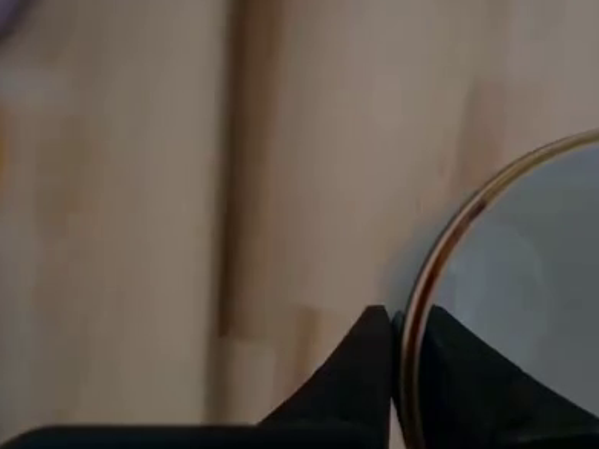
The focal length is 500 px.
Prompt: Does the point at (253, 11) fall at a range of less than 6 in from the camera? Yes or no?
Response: No

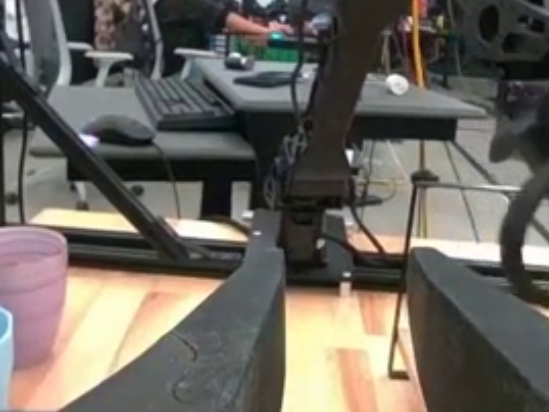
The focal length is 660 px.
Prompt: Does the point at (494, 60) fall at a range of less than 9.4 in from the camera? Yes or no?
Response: No

